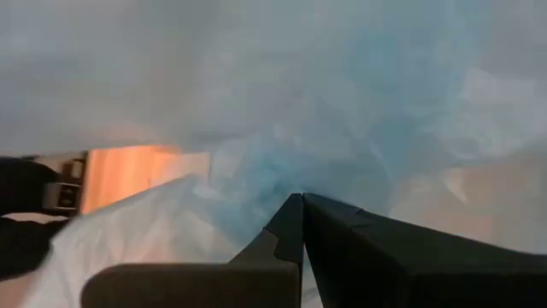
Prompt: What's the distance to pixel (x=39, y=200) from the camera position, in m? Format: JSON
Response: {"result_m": 0.47}

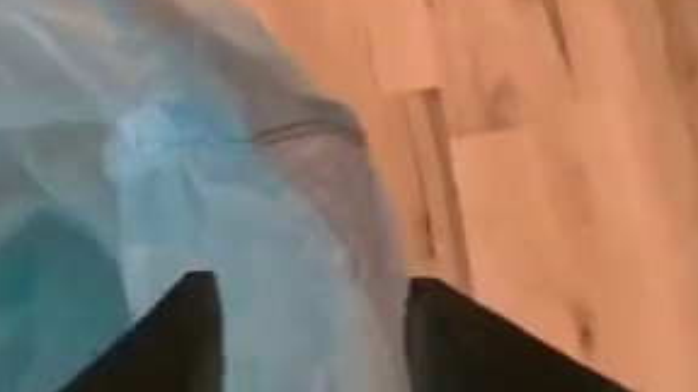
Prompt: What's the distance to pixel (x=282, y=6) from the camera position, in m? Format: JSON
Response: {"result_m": 0.46}

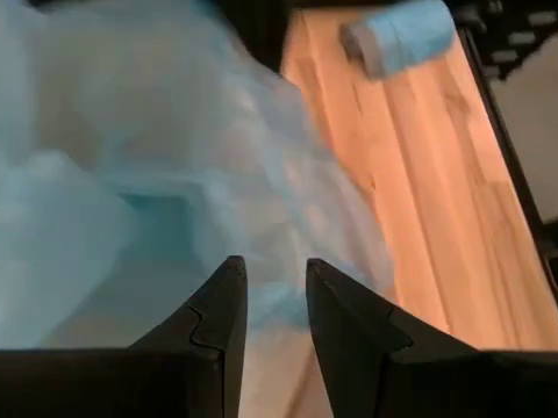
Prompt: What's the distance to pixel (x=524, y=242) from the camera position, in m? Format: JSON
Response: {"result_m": 0.49}

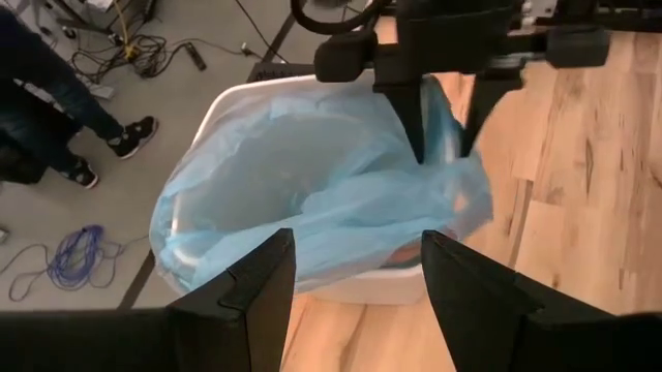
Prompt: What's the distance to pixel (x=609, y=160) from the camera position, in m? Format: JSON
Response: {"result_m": 0.49}

